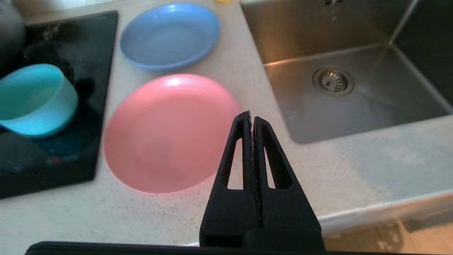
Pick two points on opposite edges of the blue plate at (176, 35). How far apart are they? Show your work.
Real span: about 18.9 cm
Edge pixels: (121, 48), (219, 25)
Apparent span = sqrt((219 - 121)^2 + (48 - 25)^2) = 101 px
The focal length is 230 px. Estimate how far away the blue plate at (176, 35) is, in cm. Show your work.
Depth = focal length * real span / apparent span = 230 * 18.9 / 101 = 43.0 cm
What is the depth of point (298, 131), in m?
0.572
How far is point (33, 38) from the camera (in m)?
0.509
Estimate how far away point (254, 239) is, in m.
0.066
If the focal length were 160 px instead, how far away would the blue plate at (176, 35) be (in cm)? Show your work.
Depth = focal length * real span / apparent span = 160 * 18.9 / 101 = 29.9 cm
